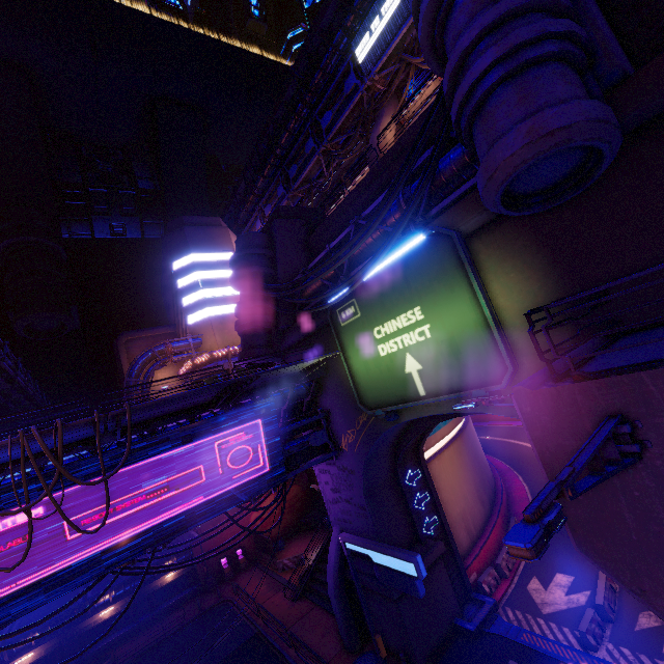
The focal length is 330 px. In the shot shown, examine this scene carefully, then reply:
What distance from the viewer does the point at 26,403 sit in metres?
37.4

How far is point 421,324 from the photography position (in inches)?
489

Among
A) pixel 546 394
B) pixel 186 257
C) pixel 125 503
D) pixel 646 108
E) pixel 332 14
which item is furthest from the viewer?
pixel 186 257

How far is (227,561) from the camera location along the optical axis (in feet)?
109

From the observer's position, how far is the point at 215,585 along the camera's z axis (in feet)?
104

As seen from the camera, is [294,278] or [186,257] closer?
[294,278]

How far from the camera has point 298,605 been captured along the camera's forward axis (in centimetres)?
2466

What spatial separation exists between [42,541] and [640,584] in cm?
1573

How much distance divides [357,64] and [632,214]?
110ft

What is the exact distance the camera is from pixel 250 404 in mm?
15547

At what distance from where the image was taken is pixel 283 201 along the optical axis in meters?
44.4

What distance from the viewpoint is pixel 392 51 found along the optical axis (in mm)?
29031

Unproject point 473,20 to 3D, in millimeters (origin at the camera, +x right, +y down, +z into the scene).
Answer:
(3223, -7094, 7555)

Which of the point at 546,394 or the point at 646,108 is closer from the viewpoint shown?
the point at 546,394

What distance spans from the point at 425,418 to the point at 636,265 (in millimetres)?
11260

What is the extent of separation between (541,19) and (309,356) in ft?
53.6

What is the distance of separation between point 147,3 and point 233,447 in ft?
321

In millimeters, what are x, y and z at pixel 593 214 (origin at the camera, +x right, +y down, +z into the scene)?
(6676, -3001, 8461)

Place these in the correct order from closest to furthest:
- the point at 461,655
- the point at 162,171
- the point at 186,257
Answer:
the point at 461,655 → the point at 186,257 → the point at 162,171

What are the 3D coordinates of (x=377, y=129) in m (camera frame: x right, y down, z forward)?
(4.25, -19.10, 31.27)

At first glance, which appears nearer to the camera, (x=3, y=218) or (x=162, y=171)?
(x=3, y=218)

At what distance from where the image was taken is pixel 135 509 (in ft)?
41.5

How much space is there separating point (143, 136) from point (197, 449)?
7255cm
